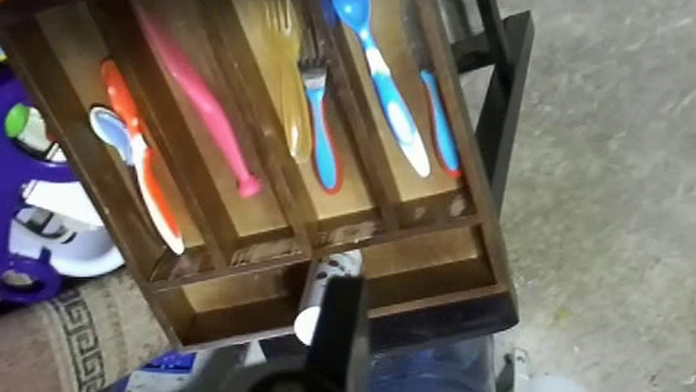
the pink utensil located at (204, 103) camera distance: 0.62 metres
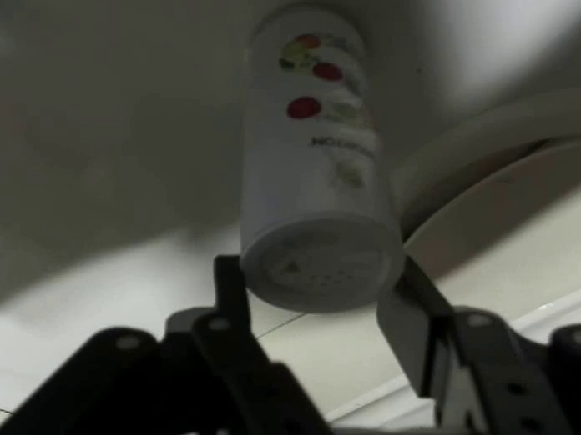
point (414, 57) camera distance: 0.22 metres
